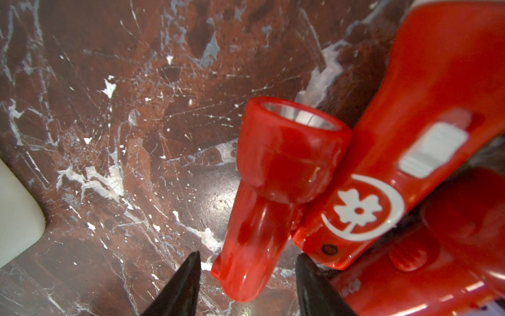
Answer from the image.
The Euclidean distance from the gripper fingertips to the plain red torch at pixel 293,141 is 0.067 meters.
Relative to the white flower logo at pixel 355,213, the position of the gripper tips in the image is lower.
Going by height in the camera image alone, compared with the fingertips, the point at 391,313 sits lower.
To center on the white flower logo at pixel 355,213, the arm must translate right.
